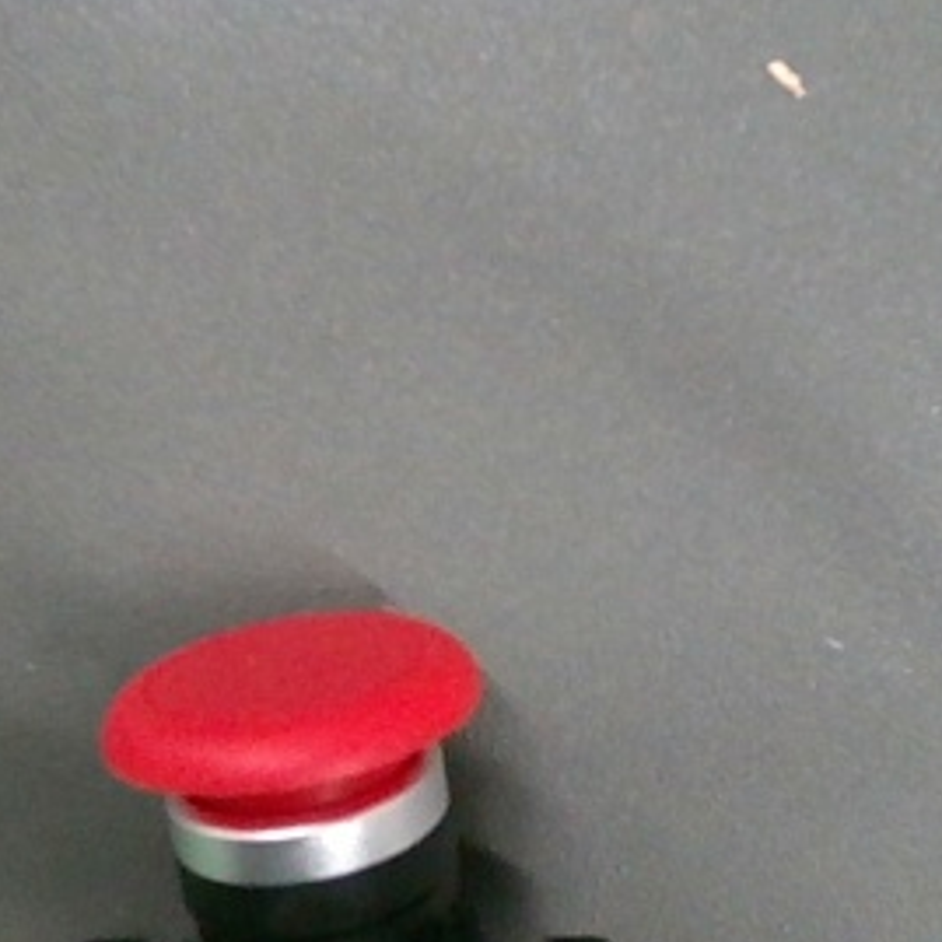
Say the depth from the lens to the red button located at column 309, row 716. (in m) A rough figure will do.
Its depth is about 0.13 m.
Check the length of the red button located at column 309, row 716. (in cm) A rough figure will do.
I make the red button located at column 309, row 716 about 4 cm.
